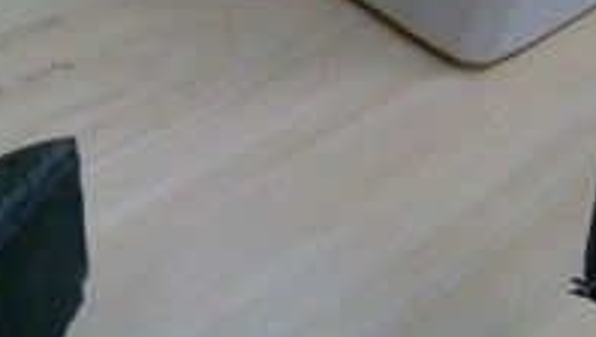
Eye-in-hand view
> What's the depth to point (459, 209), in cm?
19.8cm
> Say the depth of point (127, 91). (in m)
0.220m
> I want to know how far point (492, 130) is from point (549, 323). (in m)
0.069m
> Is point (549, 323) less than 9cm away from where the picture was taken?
no
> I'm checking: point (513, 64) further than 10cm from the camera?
yes
